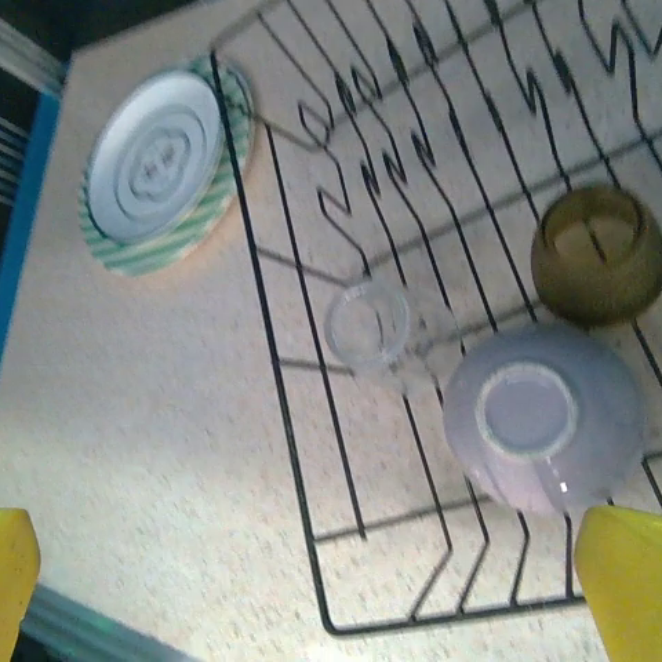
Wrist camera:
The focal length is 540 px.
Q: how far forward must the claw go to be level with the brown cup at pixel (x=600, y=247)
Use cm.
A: 20.2
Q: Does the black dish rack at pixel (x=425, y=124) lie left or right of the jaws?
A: right
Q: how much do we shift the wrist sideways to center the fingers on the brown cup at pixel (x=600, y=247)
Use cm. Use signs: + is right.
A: +15.5
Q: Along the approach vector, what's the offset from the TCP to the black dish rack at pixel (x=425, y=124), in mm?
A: 419
